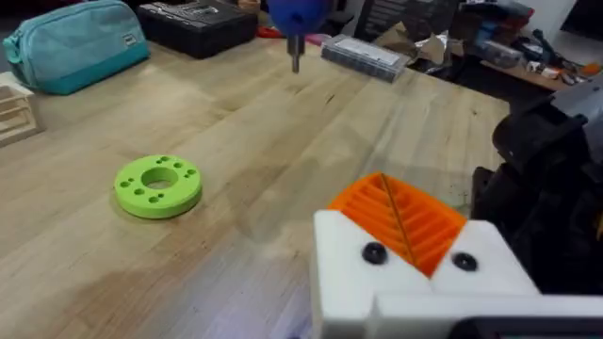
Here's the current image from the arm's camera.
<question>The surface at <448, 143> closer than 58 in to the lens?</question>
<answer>Yes.</answer>
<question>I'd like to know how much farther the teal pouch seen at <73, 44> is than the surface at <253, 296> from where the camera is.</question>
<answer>7.6 in.</answer>
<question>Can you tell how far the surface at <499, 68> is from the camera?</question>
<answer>68.2 in.</answer>
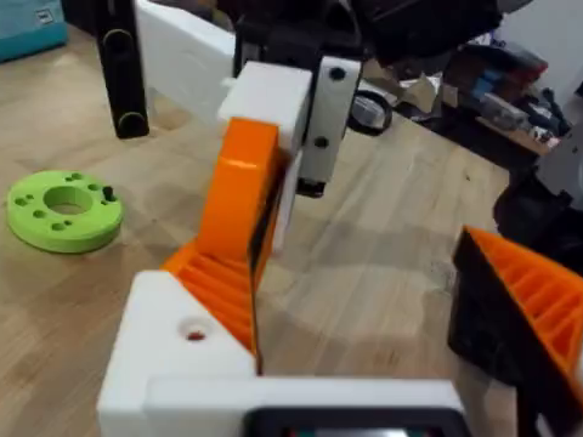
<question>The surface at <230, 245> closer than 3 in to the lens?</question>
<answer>No.</answer>
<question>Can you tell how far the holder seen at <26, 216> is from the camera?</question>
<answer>12.5 in.</answer>
